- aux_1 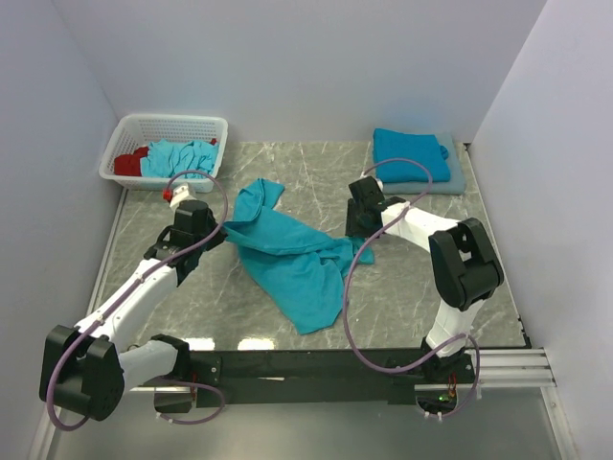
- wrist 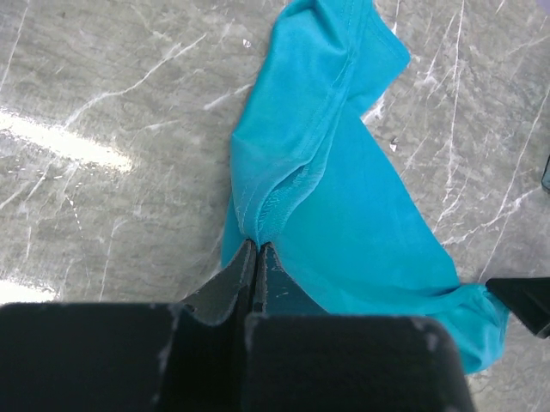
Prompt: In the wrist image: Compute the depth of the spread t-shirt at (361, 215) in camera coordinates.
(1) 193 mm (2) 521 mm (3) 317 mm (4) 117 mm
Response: 3

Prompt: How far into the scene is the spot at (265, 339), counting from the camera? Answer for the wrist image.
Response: 32 mm

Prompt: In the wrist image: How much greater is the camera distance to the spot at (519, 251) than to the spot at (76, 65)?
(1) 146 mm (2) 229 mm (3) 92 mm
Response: 2

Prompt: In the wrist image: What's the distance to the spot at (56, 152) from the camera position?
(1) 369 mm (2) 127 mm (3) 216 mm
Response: 3

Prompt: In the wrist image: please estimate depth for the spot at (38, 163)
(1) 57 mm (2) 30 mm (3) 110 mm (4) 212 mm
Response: 4

